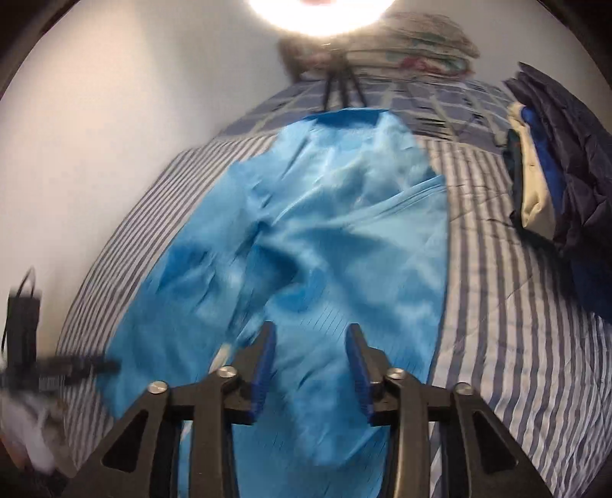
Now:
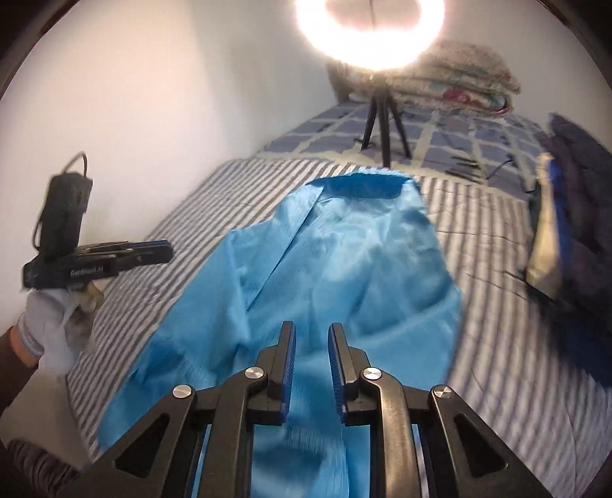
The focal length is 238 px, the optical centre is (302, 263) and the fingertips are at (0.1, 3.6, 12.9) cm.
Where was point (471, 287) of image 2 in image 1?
[462, 238]
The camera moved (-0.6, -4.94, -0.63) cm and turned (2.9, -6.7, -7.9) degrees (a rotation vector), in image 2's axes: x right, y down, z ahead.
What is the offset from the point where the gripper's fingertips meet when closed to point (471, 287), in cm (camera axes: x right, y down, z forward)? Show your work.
Match in image 1: (462, 238)
Lens distortion: too large to triangulate
Depth ≈ 24.6 cm
Right of the camera ≈ 21.5 cm
Down from the camera ≈ 3.1 cm
From the fingertips = (right, down, depth) - fingertips = (21.5, 3.1, 24.6) - (0.1, 3.6, 12.9) = (21.4, -0.5, 11.7) cm
Would closing now pinch that exact spot? no
